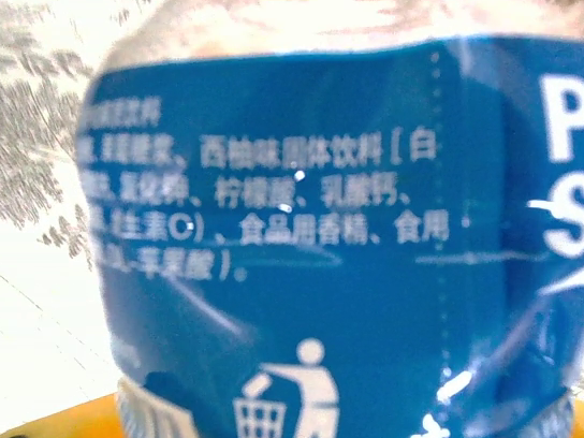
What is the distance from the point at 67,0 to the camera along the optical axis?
32.0cm

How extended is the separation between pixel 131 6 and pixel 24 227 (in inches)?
7.23

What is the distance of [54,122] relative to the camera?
0.953 feet

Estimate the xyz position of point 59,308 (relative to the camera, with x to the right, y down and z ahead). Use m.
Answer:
(-0.141, 0.054, 0.257)

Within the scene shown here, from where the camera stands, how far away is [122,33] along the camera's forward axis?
12.62 inches

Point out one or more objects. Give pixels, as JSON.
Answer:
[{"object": "dark blue label", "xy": [321, 297]}]

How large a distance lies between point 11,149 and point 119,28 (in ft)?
0.390

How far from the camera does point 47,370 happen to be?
0.246 meters

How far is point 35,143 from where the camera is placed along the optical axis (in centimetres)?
28.4

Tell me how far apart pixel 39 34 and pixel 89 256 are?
166 mm

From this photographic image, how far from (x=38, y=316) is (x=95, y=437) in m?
0.223

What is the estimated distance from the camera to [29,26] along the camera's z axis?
30.8 cm

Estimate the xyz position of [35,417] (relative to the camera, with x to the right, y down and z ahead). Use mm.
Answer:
(-144, 112, 237)

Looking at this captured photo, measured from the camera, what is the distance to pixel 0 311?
250 mm

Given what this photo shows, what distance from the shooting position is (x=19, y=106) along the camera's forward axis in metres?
0.289
